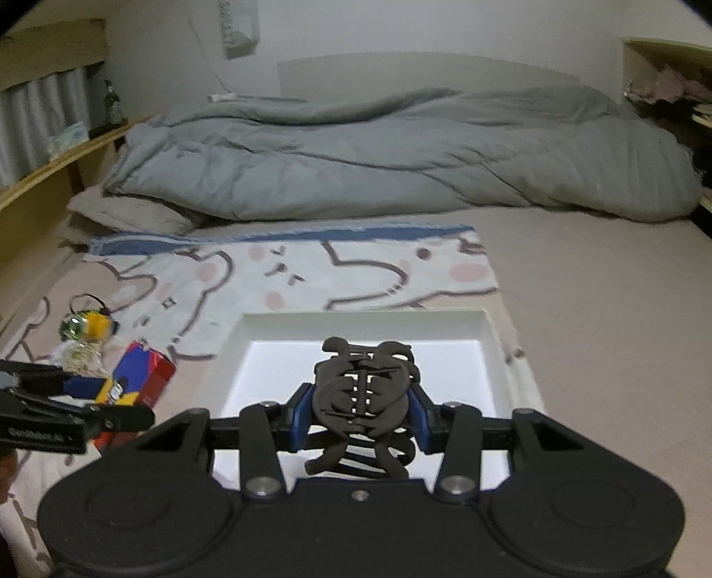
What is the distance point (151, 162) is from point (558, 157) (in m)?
1.041

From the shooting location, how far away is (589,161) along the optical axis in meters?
0.652

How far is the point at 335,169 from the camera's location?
72.6cm

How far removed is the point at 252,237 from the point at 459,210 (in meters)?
0.464

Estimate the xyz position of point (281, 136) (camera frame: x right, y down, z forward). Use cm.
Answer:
(-22.8, -47.7, 81.1)

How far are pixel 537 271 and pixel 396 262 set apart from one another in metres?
0.255

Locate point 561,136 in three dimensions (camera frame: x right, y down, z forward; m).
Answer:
(0.548, -0.478, 0.704)

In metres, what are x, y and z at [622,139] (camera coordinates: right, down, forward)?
(0.766, -0.502, 0.656)

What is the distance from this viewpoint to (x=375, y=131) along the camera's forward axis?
762 mm

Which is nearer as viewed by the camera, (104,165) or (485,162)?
(485,162)

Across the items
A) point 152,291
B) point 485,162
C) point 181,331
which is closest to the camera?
point 181,331

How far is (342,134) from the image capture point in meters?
0.777

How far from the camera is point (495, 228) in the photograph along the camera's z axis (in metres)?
0.650

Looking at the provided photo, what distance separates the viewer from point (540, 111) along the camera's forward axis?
0.790 metres

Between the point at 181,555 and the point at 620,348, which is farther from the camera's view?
the point at 620,348

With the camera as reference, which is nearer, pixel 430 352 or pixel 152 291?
pixel 430 352

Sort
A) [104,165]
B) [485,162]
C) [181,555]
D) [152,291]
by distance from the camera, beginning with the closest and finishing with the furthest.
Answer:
[181,555] < [152,291] < [485,162] < [104,165]

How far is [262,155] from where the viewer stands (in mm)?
790

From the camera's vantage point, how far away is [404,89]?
98.3cm

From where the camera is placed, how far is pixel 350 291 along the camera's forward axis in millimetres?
511

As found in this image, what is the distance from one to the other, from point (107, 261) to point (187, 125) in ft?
1.605

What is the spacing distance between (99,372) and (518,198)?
36.46 inches

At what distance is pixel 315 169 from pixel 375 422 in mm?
729
